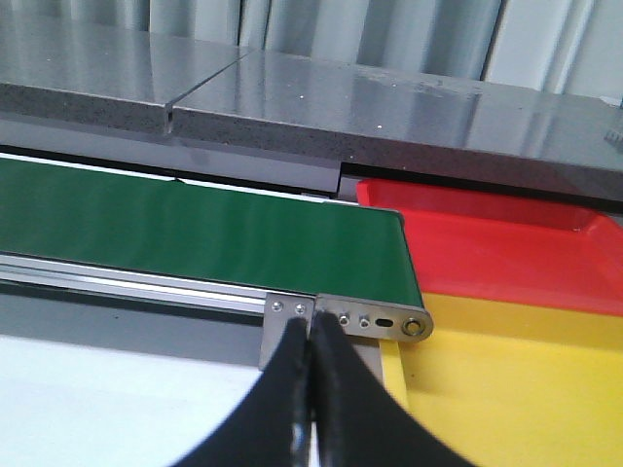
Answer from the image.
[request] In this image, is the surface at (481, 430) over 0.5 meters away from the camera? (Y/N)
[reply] N
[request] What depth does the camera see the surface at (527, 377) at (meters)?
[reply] ~0.375 meters
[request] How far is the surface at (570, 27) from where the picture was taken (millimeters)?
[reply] ~1084 millimeters
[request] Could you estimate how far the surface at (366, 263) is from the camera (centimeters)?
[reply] ~36.9 centimeters
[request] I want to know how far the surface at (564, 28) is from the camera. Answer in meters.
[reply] ~1.085 meters
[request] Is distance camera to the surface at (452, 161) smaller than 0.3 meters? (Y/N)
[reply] N
